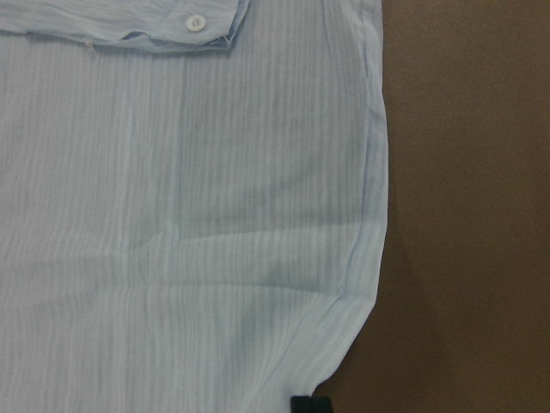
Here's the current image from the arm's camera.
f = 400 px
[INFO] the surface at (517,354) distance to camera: 8.1 inches
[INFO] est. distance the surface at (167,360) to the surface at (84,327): 2.2 inches
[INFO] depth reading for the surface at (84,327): 9.6 inches
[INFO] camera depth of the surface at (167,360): 9.2 inches
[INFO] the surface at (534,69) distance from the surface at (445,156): 2.8 inches
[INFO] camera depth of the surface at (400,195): 8.9 inches
